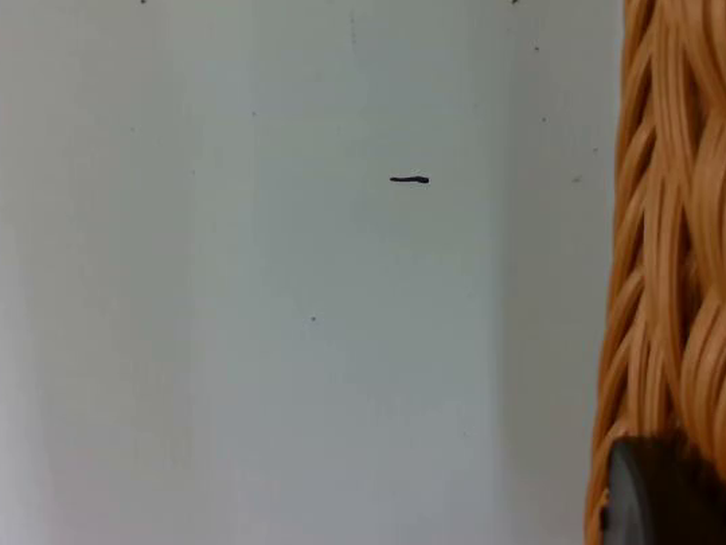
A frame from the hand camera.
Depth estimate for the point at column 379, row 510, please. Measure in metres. 0.29
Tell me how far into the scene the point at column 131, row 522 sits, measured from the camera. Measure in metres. 0.25
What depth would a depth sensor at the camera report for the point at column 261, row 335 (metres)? 0.26
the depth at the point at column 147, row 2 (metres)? 0.24
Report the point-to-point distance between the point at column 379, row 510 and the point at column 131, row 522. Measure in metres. 0.08
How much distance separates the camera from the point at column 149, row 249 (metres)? 0.25
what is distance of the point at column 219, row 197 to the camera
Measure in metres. 0.25
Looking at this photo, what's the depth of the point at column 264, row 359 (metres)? 0.26
